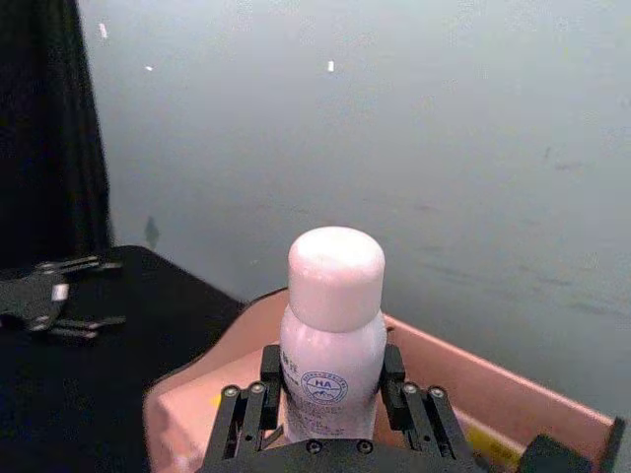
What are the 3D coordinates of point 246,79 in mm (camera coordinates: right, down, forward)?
(-92, -220, 539)

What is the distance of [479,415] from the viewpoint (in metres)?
0.298

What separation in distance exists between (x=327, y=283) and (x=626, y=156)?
28.8 cm

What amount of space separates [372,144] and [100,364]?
0.421 meters

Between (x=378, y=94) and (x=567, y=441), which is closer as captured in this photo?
(x=567, y=441)

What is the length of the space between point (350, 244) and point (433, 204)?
28.8 centimetres

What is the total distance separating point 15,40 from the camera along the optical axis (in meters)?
0.769

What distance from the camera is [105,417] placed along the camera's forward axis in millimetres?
396

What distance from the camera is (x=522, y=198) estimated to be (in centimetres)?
33.6

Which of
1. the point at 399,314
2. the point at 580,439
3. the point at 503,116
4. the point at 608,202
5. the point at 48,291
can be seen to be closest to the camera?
the point at 580,439

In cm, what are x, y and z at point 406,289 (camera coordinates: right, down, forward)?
(10.4, 5.9, 43.4)

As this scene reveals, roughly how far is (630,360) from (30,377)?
1.974ft

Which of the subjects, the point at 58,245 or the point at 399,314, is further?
the point at 58,245

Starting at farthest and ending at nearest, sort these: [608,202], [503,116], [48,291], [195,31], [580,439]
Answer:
[195,31] > [48,291] > [503,116] > [608,202] > [580,439]

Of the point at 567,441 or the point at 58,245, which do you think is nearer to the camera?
the point at 567,441

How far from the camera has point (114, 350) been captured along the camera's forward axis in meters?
0.504

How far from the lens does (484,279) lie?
37.3 centimetres

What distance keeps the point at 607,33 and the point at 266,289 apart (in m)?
0.491

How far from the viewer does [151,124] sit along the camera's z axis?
2.441ft

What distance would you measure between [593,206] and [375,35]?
258 mm

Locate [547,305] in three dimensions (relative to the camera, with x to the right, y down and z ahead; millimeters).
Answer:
(207, 61, 340)

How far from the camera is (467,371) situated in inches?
11.76

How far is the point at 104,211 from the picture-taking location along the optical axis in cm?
95.2
